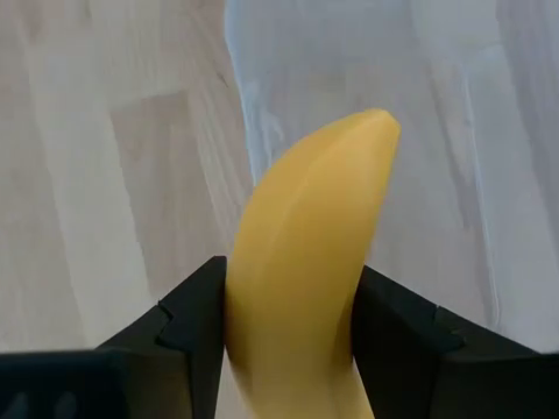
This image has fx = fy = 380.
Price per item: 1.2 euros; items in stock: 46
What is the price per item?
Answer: The price per item is 1.2 euros.
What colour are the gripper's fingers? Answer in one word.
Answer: Black
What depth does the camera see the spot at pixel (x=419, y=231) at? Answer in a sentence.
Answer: Looking through the camera, the spot at pixel (x=419, y=231) is about 8.5 inches away.
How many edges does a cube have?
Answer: A cube has 12 edges.
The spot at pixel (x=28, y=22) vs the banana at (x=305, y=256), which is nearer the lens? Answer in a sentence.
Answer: Comparing the spot at pixel (x=28, y=22) with the banana at (x=305, y=256), the nearer to the camera is the banana at (x=305, y=256).
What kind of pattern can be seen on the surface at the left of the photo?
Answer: Wood grain in joined strips
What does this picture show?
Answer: A robot gripper with dark fingers is holding a yellow banana above a light wooden surface with some clear plastic on it.
